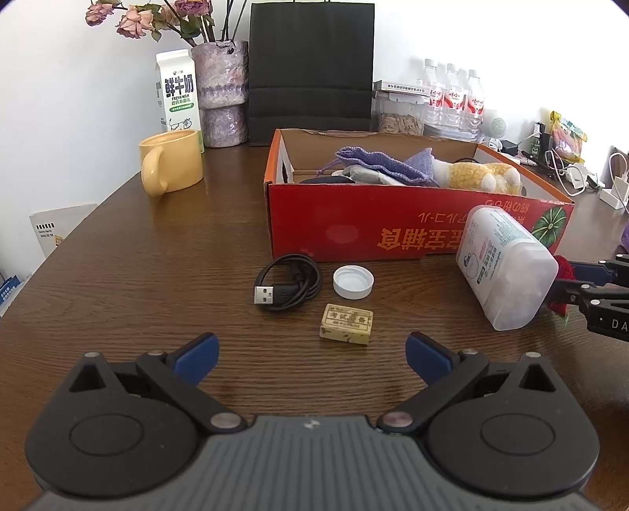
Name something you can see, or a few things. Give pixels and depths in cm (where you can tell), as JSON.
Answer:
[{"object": "yellow mug", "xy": [173, 166], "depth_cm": 36.5}, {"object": "coiled black USB cable", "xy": [289, 286]}, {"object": "white cap", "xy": [354, 282], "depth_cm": 21.5}, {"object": "small yellow block", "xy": [347, 323], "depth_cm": 17.9}]

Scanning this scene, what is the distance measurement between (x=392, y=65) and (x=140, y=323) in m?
0.727

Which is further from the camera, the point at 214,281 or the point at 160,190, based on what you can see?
the point at 160,190

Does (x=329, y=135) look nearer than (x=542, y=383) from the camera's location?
No

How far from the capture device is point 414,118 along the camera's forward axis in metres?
0.553

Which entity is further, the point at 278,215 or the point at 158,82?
the point at 158,82

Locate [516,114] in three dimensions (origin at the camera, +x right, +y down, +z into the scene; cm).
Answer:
(59.5, -43.2, 62.3)

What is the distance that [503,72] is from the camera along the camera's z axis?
0.554 metres

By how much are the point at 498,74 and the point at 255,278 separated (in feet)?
2.734

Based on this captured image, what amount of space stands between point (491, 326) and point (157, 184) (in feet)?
1.298

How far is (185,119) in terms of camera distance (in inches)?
19.62

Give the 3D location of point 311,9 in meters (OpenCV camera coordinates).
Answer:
(-0.003, -0.507, 0.426)

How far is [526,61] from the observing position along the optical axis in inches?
20.45

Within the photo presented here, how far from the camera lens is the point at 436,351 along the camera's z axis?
10.4cm

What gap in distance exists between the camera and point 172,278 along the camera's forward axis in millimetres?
230

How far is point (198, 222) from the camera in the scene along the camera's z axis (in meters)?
0.311

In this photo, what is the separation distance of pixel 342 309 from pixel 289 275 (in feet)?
0.210

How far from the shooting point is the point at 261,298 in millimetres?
193
